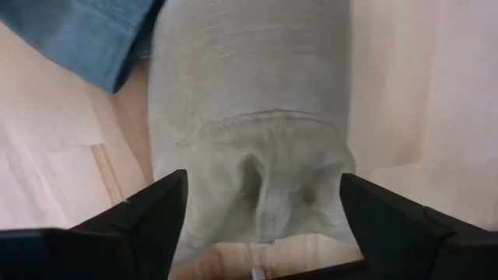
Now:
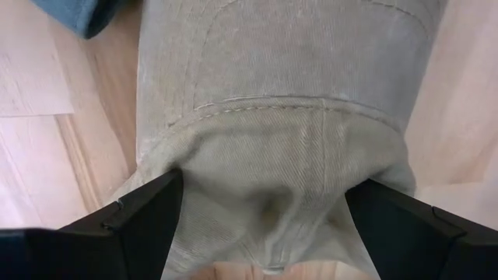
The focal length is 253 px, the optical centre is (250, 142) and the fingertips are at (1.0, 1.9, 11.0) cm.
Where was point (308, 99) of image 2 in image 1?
[266, 113]
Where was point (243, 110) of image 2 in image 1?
[225, 126]
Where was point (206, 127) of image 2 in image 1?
[202, 141]
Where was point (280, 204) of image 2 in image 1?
[258, 188]
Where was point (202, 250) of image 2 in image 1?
[205, 228]
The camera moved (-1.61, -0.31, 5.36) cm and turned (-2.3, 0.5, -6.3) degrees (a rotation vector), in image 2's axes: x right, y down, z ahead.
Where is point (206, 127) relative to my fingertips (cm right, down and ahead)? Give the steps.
Same point in image 1: (202, 141)
Lens distortion: small
With the camera's turn undone = (202, 141) rotated by (2.3, -0.5, 6.3) degrees = (201, 125)
Shift in x = 201 − 206 = -5 px, too small to triangulate
Depth ≈ 9.9 cm
Right of the camera = (x − centre x) × depth ÷ focal length = (206 − 250) × 9.9 ÷ 253 = -1.7 cm
Down from the camera = (y − centre y) × depth ÷ focal length = (127 − 142) × 9.9 ÷ 253 = -0.6 cm
Offset = (right, down, depth) − fingertips = (-1.7, -0.6, 9.9) − (1.0, 1.9, 11.0) = (-2.7, -2.5, -1.1) cm
Between the fingers? no
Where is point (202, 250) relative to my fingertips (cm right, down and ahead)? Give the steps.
Same point in image 1: (205, 228)
Lens distortion: small
With the camera's turn undone = (205, 228) rotated by (2.3, -0.5, 6.3) degrees = (195, 211)
Shift in y = 211 − 250 = -39 px
Pixels from centre = 211 − 142 = 69 px
Depth = (focal length × move down − pixels from centre × move ahead) ÷ shift = (253 × (-0.31) − 69 × 5.36) ÷ (-39) = (-78.43 − 369.84) ÷ (-39) = -448.27 ÷ (-39) = 11.5 cm
Right of the camera = (x − centre x) × depth ÷ focal length = (202 − 250) × 11.5 ÷ 253 = -2.2 cm
Down from the camera = (y − centre y) × depth ÷ focal length = (250 − 142) × 11.5 ÷ 253 = 4.9 cm
Offset = (right, down, depth) − fingertips = (-2.2, 4.9, 11.5) − (1.0, 1.9, 11.0) = (-3.2, 3.0, 0.5) cm
Between the fingers? no
